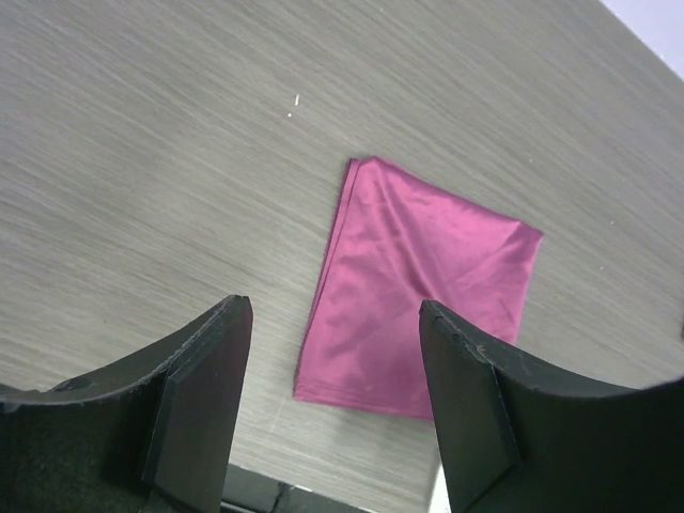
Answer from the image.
I'm aiming for the cloth at <409, 243>: left or right from here? Tell me briefly.
=> Right, judging by the image.
How far away does the cloth at <409, 243> sit from the point where this was shot? Roughly is fine. Answer in a sentence.
=> The cloth at <409, 243> sits about 44 cm away.
